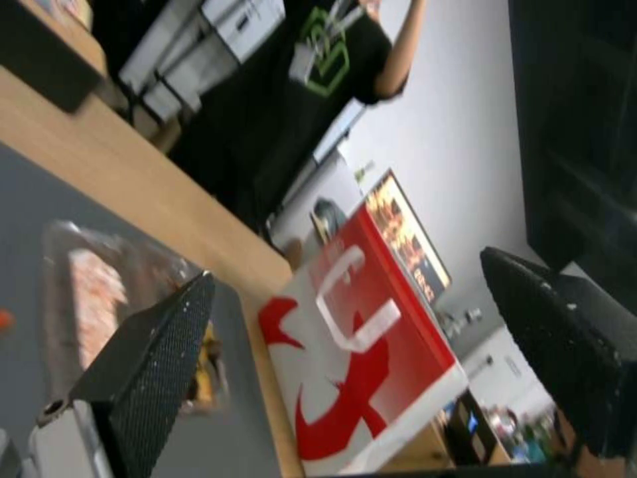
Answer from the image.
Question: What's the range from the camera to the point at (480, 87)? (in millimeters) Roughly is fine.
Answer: 3438 mm

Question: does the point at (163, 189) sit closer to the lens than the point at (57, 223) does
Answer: no

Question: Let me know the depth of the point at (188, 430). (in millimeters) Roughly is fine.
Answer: 391 mm

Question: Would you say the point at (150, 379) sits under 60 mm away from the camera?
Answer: no

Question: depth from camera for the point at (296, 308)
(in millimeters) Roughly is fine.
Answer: 623 mm

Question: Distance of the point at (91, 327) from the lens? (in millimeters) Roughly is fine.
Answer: 335 mm

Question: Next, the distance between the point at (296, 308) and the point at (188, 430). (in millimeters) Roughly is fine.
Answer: 272 mm

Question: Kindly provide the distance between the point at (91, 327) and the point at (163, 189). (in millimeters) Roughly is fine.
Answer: 359 mm

